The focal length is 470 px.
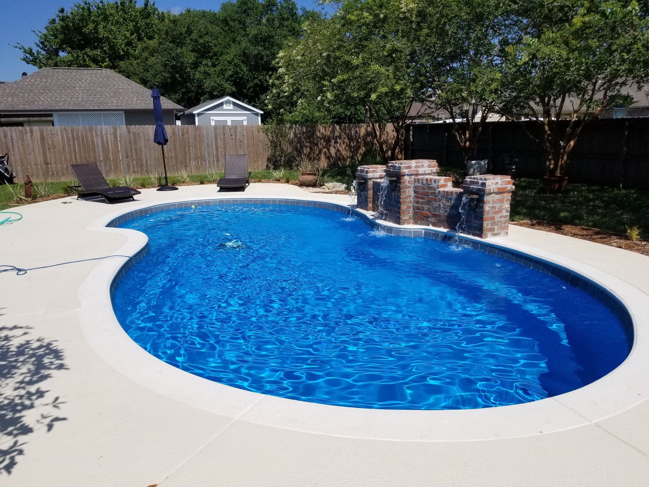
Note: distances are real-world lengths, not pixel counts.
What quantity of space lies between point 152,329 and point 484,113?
1266 cm

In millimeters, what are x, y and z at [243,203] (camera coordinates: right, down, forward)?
(-2251, -1109, 13125)

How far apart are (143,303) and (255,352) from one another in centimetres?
207

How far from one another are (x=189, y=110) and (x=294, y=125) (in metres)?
11.6

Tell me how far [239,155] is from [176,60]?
23300 millimetres

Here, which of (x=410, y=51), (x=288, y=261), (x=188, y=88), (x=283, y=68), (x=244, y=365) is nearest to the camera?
(x=244, y=365)

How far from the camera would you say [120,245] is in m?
7.67

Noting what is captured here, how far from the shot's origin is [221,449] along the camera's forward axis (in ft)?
9.01

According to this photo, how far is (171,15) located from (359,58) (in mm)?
38484

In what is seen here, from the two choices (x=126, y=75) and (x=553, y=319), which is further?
(x=126, y=75)

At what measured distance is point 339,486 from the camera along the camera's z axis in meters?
2.44

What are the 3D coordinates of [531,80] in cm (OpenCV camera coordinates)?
(429, -337, 983)

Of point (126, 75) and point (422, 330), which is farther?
point (126, 75)

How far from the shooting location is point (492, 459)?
264 centimetres

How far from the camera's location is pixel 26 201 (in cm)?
1237

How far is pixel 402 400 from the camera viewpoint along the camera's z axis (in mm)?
4047

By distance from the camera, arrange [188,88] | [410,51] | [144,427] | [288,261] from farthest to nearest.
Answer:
[188,88]
[410,51]
[288,261]
[144,427]

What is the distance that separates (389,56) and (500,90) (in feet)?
12.1

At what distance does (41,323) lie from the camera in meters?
4.59

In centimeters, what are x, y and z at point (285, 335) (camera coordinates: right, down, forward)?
(-44, 103, 528)

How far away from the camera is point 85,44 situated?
4238 cm

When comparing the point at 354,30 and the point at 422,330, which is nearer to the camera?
the point at 422,330

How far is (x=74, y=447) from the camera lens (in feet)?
9.11
